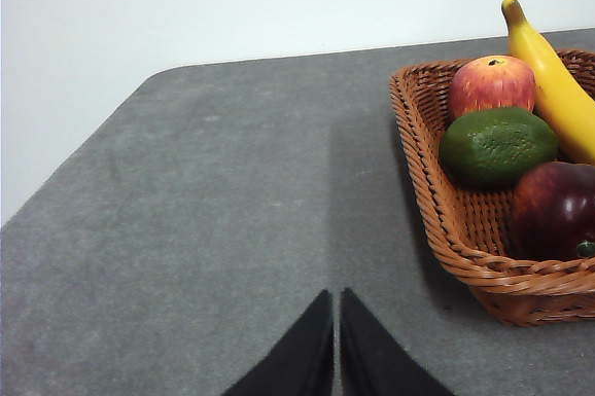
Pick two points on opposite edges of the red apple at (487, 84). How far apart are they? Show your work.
True size: about 6.4 cm
Opposite edges: (450, 88), (534, 81)
Size in the image = sqrt((534 - 450)^2 + (88 - 81)^2) = 84 px
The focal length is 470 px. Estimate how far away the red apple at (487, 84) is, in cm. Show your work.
Distance from the camera = focal length * true size / size in the image = 470 * 6.4 / 84 = 35.8 cm
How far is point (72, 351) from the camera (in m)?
0.264
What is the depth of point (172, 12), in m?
0.669
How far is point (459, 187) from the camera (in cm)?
34.2
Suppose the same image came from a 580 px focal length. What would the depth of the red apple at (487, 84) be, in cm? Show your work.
Distance from the camera = focal length * true size / size in the image = 580 * 6.4 / 84 = 44.2 cm
